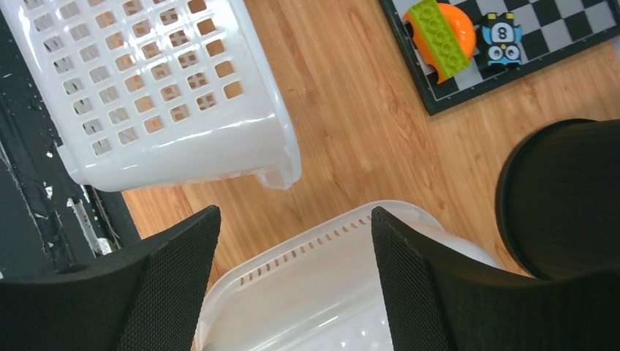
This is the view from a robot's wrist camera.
The basket at pixel [295, 301]: how far in front of the fingers, along the direction the hand points (millimeters)?
-> 11 millimeters
